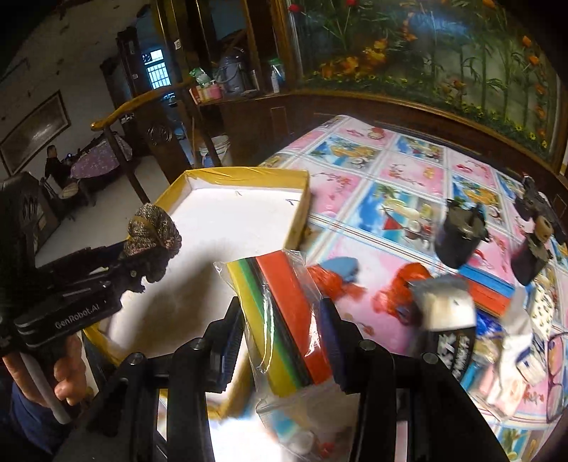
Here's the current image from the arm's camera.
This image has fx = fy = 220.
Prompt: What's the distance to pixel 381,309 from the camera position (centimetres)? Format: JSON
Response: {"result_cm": 20.3}

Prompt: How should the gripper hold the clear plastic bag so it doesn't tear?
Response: Grip it gently but firmly from both sides, and lift it slowly without dragging it against anything sharp.

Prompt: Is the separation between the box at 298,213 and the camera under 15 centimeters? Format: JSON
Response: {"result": false}

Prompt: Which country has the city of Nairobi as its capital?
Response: Nairobi is the capital of Kenya.

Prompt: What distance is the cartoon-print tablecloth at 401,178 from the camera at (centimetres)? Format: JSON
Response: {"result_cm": 34.9}

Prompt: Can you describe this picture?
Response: Black grippers hold a striped item in clear plastic and a dark, crumpled object over a table with a colourful printed cloth, a yellow-edged white bin and assorted small items, in a room with a plant-themed panel on the wall.

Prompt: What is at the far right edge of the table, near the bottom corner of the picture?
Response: It's a pair of glasses.

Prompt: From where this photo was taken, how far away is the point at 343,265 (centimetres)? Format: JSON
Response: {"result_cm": 21.7}

